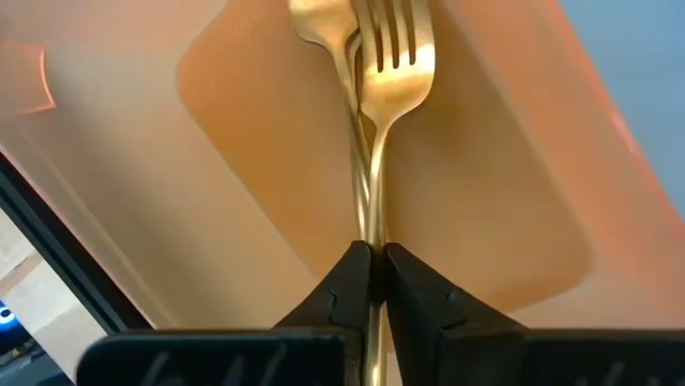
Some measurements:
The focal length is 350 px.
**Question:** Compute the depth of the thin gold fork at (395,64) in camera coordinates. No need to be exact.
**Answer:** 106 mm

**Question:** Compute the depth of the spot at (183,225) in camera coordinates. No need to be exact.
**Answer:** 164 mm

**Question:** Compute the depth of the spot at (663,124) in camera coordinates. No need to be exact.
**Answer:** 106 mm

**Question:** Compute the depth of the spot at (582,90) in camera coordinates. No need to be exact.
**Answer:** 109 mm

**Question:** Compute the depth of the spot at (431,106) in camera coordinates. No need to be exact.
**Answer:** 123 mm

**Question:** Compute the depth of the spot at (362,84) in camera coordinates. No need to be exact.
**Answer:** 109 mm

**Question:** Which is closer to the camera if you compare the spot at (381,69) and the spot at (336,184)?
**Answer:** The spot at (381,69)

